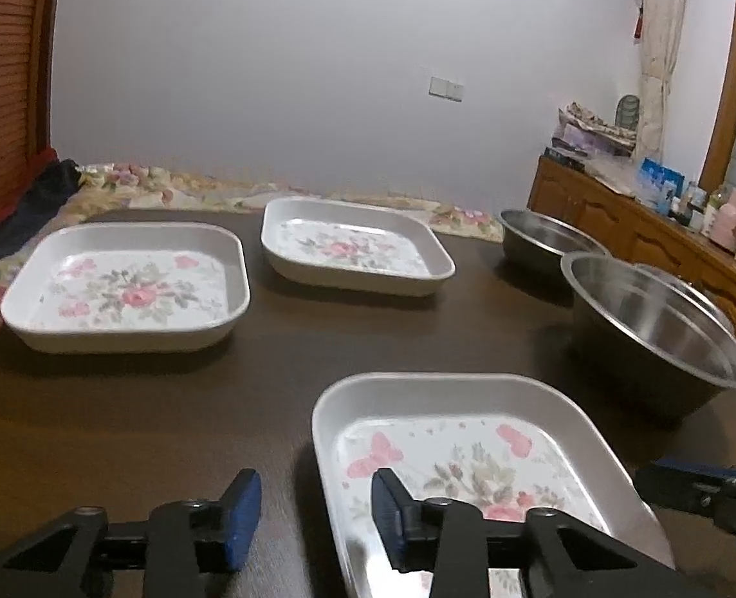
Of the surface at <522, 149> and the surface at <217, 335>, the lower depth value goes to the surface at <217, 335>.
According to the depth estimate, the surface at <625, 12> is 189 cm from the camera.
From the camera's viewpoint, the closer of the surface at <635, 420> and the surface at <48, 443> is the surface at <48, 443>.
